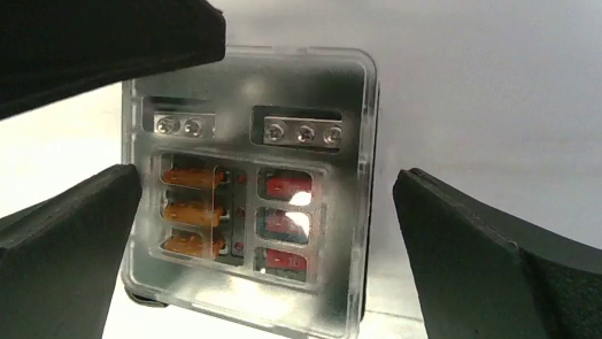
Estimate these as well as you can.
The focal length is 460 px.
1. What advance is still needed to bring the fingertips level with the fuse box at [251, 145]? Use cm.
0.6 centimeters
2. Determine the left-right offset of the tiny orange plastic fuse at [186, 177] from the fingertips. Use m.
left 0.022 meters
